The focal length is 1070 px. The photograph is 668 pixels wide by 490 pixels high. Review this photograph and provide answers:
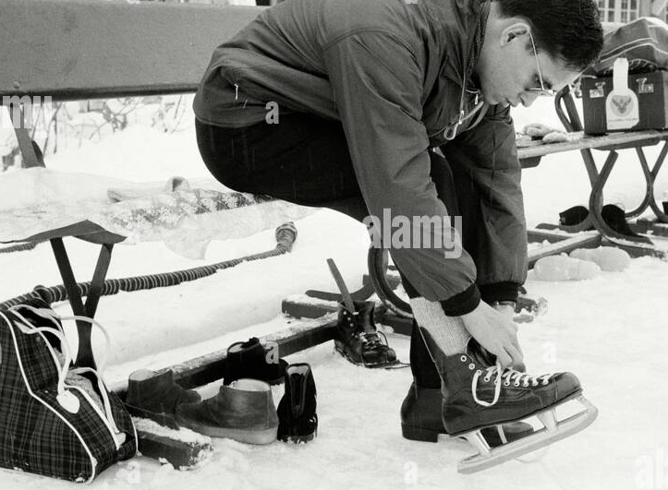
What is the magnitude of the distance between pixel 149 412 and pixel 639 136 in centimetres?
289

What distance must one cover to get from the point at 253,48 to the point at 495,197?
2.20 feet

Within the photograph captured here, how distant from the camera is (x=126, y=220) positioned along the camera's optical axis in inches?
96.4

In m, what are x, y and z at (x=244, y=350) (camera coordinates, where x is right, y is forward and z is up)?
(-0.23, 2.76, -0.27)

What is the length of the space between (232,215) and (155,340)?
2.99 feet

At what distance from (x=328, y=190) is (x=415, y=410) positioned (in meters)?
0.58

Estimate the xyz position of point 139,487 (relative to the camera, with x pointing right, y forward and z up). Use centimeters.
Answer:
(-42, 234, -53)

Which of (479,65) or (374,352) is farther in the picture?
(374,352)

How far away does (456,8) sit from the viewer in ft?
7.41

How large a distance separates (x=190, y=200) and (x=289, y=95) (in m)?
0.48

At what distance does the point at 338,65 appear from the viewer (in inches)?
84.6

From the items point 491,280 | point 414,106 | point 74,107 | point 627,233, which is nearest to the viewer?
point 414,106

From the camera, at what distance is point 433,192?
2.14m

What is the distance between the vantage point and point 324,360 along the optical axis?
3.32 meters

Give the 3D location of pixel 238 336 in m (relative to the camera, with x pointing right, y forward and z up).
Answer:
(-0.31, 3.56, -0.30)

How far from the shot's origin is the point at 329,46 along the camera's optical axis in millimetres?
2174

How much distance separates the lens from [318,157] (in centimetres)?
252

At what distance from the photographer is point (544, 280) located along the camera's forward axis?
4.28 m

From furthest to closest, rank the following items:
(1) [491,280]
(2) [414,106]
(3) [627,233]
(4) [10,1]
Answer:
(3) [627,233], (4) [10,1], (1) [491,280], (2) [414,106]

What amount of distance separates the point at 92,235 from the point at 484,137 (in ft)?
3.12

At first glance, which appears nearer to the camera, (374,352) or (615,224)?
(374,352)

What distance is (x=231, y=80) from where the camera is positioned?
2.46 metres

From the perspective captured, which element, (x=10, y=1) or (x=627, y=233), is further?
(x=627, y=233)
